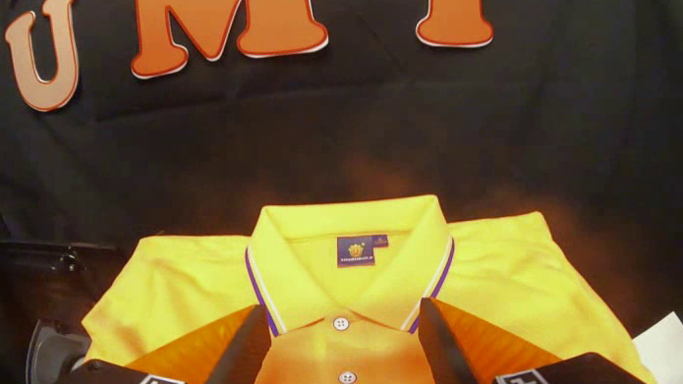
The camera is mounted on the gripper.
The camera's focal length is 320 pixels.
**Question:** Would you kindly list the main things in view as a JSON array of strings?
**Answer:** ["yellow polo shirt", "dark cloth", "orange letters", "gripper fingers"]

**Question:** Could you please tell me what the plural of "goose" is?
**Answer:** Geese.

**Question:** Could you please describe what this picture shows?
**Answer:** A collared, buttoned garment lies on a dark cloth between the gripper's two fingers, with large orange letters along the top of the view.

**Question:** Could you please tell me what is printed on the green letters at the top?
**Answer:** The letters are orange, not green.

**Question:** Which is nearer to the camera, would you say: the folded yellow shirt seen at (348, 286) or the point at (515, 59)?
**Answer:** the folded yellow shirt seen at (348, 286)

